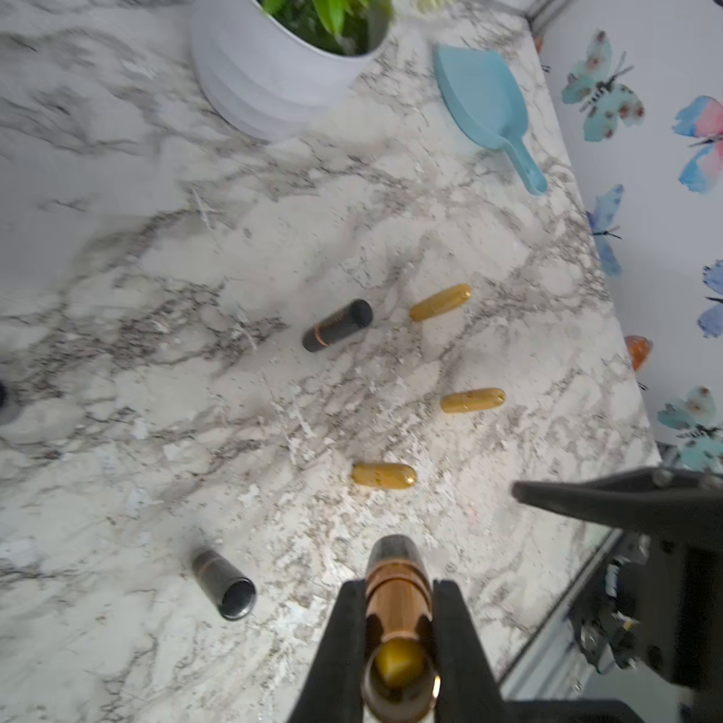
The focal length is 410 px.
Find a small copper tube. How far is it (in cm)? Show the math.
Pixel: (398, 686)
Edge pixels: (366, 629), (431, 629)
Apparent size = 431 - 366 = 65 px
Physical size: about 1.3 cm
Depth = focal length * physical size / apparent size = 410 * 1.3 / 65 = 8.2 cm
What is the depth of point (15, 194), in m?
0.242
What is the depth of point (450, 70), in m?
0.488
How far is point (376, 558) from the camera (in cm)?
10.7
